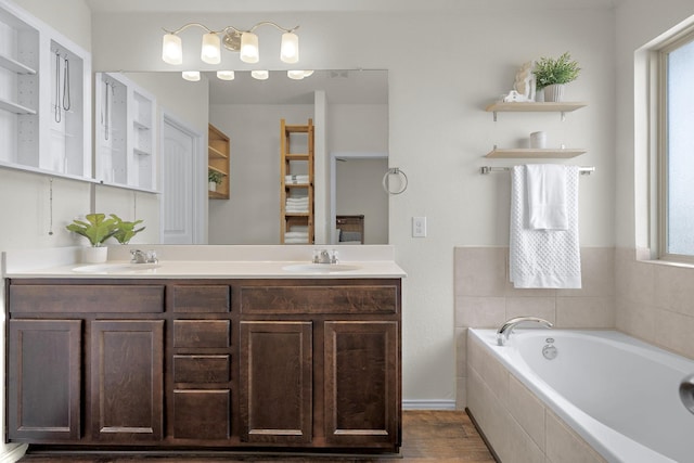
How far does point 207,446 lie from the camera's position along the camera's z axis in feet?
6.31

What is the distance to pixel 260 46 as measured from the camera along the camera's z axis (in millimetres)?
2512

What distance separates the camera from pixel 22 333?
6.20 ft

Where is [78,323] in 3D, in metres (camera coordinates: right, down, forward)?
(-1.17, 0.40, 1.89)

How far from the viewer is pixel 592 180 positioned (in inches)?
97.4

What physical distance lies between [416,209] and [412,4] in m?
1.16

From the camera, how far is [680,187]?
84.8 inches

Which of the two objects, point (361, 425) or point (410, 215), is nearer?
point (361, 425)

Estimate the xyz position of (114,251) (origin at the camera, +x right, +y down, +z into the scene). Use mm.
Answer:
(-1361, 114, 2525)

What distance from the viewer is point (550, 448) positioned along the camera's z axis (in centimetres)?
138

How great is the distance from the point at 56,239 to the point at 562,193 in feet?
8.81

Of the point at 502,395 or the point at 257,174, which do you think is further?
the point at 257,174

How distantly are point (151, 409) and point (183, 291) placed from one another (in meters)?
0.54

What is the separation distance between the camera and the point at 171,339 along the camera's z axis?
1899mm

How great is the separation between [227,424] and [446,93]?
6.75ft

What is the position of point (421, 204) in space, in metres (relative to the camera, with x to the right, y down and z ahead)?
(0.43, -0.16, 2.50)

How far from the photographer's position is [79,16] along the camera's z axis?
2.40 meters

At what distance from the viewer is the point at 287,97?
2.51 m

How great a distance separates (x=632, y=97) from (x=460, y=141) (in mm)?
923

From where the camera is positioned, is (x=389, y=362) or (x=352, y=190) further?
(x=352, y=190)

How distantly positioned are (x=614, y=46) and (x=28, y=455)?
12.1 feet
